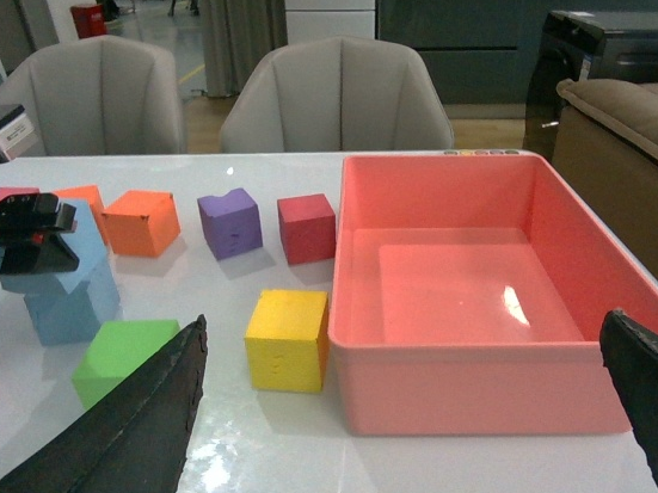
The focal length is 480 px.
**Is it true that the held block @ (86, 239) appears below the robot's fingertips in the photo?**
No.

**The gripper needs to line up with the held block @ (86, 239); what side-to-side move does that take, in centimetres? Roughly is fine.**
Looks like 24 cm to the left.

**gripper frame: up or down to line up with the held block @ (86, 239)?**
The gripper should go down.

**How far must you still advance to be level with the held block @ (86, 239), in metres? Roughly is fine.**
That'd be 0.28 m.

